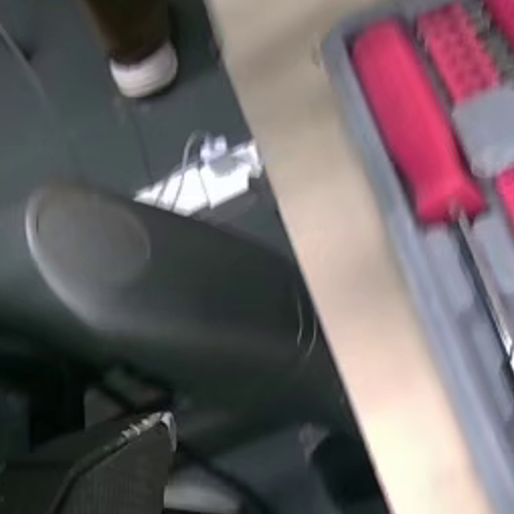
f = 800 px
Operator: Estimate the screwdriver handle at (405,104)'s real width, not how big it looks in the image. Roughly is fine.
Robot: Approx. 2cm.
